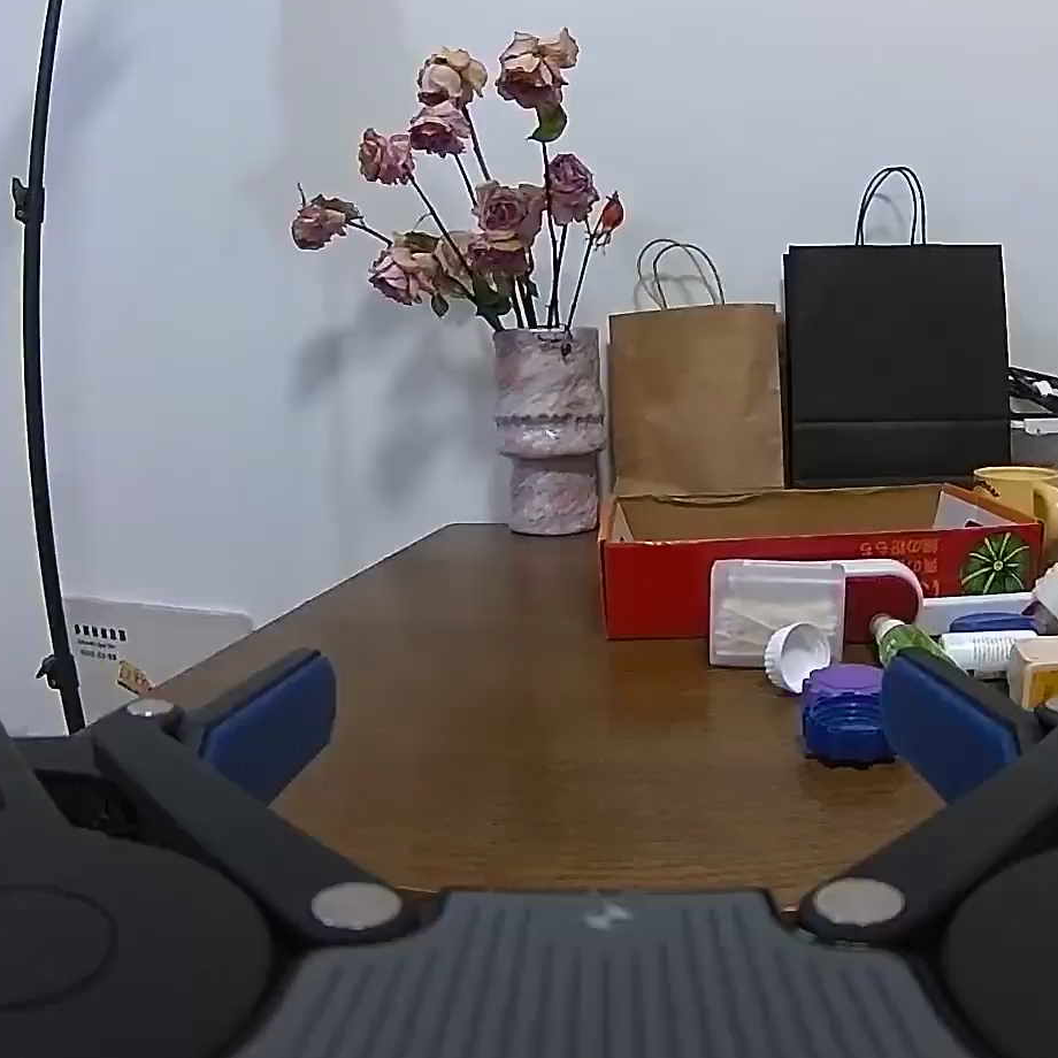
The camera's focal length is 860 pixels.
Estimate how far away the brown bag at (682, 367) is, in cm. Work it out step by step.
Actual size: about 20.6 cm
Edges: (609, 369), (779, 365)
Size in the image = sqrt((779 - 609)^2 + (369 - 365)^2) = 170 px
Depth = focal length * actual size / size in the image = 860 * 20.6 / 170 = 104.2 cm
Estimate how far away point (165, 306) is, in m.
1.19
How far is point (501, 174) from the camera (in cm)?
108.2
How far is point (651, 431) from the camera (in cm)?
102.3
